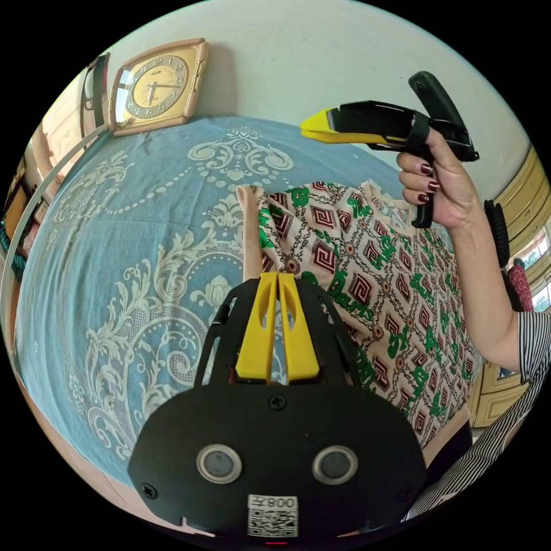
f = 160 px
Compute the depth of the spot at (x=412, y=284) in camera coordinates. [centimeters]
About 29.2cm.

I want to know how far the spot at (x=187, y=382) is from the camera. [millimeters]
It's 150mm away.

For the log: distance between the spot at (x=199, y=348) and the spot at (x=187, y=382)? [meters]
Just about 0.046m.

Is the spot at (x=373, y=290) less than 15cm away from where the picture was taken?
No

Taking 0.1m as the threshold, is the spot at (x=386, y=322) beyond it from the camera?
Yes

